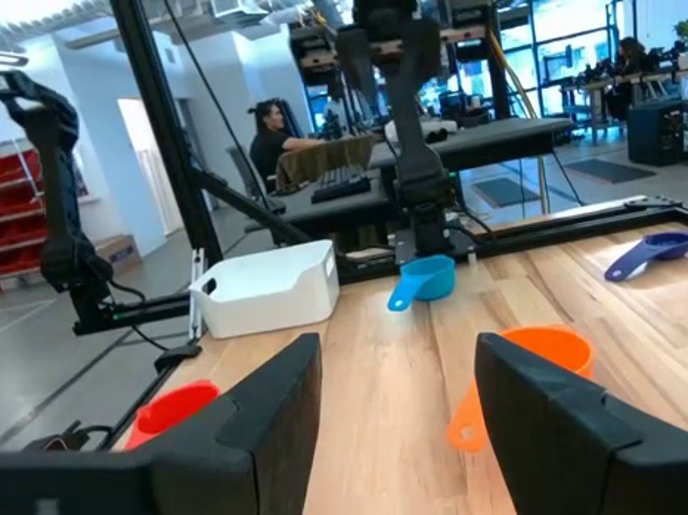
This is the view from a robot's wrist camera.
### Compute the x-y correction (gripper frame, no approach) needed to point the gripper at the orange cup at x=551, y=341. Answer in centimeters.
14.6 to the right; 13.7 down

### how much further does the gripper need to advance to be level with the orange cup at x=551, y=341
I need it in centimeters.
24.8

